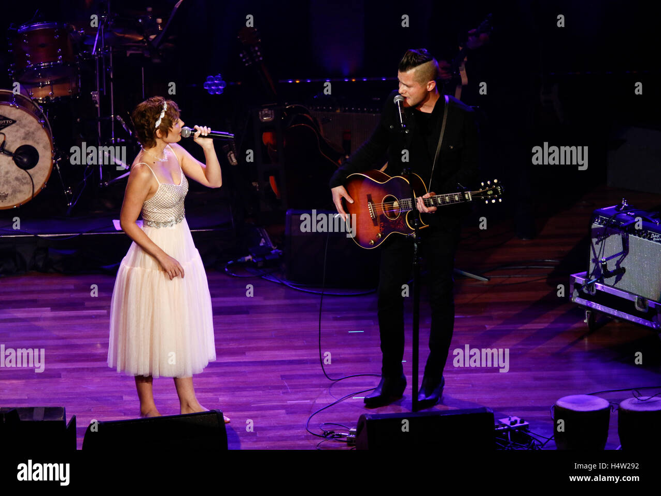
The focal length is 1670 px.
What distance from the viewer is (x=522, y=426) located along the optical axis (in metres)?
9.16

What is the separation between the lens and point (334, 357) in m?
11.8

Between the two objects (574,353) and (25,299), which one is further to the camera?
(25,299)

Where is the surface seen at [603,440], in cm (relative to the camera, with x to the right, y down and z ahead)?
(140, 99, 861)

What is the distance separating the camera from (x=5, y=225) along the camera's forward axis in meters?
16.6

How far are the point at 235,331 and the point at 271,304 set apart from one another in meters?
1.29

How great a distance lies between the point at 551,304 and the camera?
13.9 meters

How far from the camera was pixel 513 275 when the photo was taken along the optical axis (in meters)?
15.5

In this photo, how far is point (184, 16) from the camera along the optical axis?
19810mm

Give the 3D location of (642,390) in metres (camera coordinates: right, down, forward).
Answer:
(1.99, 0.91, 10.67)

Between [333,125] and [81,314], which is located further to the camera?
[333,125]

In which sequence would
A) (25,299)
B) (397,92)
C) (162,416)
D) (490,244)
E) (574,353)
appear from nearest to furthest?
(162,416) < (397,92) < (574,353) < (25,299) < (490,244)

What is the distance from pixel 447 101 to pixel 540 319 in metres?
4.10

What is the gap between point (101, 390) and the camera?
10.6m

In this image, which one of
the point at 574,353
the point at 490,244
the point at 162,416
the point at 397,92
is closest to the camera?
the point at 162,416

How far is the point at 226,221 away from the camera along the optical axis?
54.7 feet

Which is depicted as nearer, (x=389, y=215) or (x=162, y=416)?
(x=162, y=416)

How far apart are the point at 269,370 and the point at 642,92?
39.0 ft

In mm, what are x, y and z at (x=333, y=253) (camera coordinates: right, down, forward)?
(23, 53, 14867)

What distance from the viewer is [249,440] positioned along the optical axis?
9304 millimetres

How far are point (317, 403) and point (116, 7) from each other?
33.6ft

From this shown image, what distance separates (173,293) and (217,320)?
14.1ft

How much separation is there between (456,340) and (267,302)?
2.38 metres
